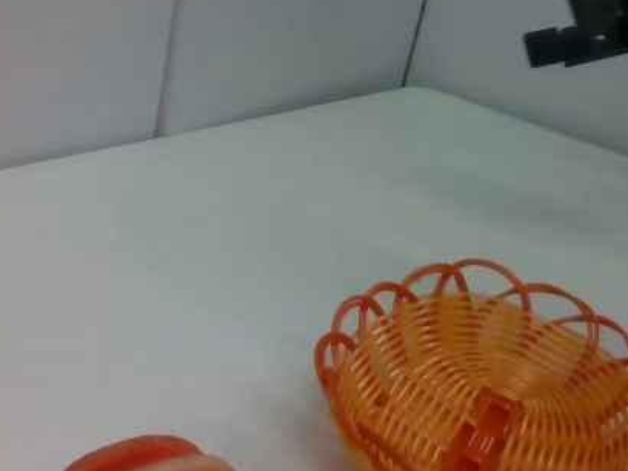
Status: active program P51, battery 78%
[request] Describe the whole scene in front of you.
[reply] I see a plain white tabletop with pale grey panels behind it. An orange woven basket with a looped rim is at the lower right, and part of a reddish, rounded object shows at the bottom left. A dark, blurry object pokes in at the top right corner.
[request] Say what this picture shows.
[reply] An orange woven basket sits on a white surface, with a reddish rounded object partly in view at the bottom edge and a dark object at the top right.
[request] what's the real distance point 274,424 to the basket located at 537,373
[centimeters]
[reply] 12
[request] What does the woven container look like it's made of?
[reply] Orange plastic, it seems.
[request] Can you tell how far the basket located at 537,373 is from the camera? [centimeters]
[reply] 41
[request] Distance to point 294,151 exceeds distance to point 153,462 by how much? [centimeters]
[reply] 41
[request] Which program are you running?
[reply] I'm running program P51.
